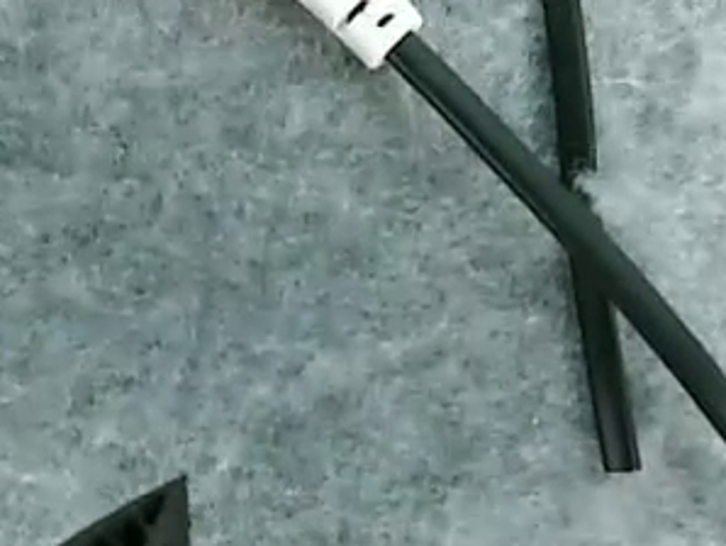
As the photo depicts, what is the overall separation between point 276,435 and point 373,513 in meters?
0.018

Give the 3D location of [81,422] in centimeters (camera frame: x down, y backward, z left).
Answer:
(2.2, -15.8, 4.1)

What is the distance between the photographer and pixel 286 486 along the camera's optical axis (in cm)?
16.0

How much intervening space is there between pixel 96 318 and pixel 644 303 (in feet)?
0.251

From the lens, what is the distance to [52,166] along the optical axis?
15.9 cm

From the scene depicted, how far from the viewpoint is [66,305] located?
0.158m

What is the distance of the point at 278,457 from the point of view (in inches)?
6.30

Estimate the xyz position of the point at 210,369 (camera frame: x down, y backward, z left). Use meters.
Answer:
(0.014, -0.160, 0.022)

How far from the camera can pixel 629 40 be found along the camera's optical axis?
16.6 cm

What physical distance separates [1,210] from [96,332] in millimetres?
23

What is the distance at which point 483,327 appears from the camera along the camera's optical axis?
6.42 inches

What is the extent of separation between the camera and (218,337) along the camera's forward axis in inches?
6.31

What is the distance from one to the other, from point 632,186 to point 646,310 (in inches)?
0.89

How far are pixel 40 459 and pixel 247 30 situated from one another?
7.0 cm

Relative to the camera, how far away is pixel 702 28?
0.167 metres

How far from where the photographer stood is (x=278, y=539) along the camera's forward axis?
0.524 feet

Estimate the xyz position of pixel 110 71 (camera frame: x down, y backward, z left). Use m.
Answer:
(-0.029, -0.161, 0.037)
